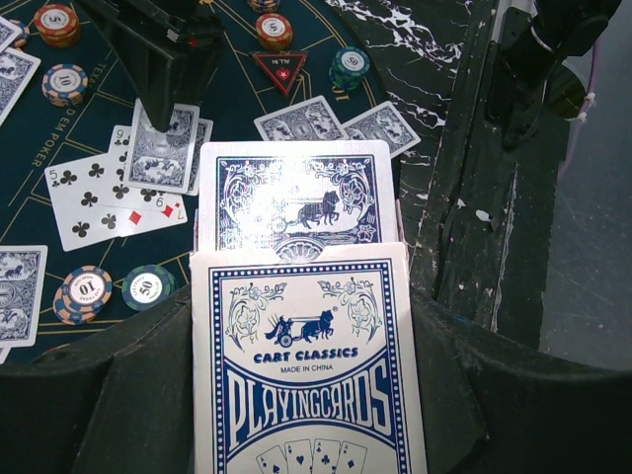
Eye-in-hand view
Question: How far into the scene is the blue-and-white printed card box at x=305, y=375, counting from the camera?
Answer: 107 mm

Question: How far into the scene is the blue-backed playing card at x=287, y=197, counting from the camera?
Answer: 122 mm

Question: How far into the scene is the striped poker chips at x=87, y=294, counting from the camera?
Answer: 328 mm

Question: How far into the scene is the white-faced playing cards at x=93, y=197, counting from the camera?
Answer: 366 mm

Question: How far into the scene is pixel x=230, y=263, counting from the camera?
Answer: 114 mm

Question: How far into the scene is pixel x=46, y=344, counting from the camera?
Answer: 324 mm

